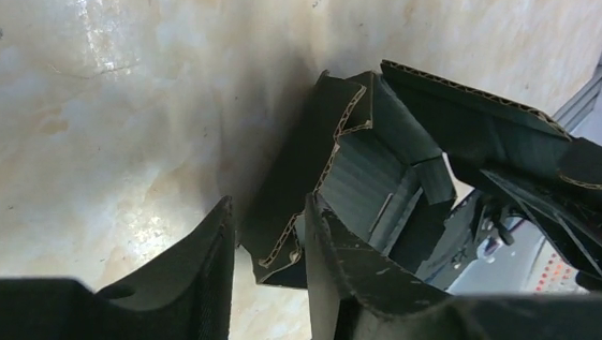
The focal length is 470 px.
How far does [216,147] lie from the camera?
178 mm

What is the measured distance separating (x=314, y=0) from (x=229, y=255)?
0.382 feet

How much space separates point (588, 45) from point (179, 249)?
626 millimetres

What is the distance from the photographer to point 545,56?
0.454m

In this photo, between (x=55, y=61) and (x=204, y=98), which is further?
(x=204, y=98)

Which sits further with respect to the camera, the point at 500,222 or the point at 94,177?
the point at 500,222

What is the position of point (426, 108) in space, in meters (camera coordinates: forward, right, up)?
(0.217, 0.058, 0.029)

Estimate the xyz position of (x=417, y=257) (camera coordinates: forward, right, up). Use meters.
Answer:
(0.347, 0.085, -0.064)

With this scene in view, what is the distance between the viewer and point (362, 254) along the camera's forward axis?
0.327ft

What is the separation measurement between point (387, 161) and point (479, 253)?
0.325 meters

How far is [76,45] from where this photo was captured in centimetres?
12.1

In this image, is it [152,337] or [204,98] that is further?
[204,98]

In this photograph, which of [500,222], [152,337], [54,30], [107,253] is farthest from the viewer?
[500,222]

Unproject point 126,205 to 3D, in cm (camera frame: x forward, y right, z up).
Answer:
(15.7, -6.0, -1.2)

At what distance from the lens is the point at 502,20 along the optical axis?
1.112 ft

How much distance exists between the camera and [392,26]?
0.233 metres

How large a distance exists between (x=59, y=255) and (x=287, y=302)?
0.502ft

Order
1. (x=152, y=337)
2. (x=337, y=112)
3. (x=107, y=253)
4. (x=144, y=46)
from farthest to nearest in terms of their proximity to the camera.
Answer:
(x=337, y=112)
(x=107, y=253)
(x=144, y=46)
(x=152, y=337)

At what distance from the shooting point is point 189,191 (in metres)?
0.177

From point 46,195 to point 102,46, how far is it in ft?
0.155

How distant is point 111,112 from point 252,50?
2.30 inches

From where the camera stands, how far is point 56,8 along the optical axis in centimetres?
11.3

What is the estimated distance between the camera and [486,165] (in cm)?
23.3
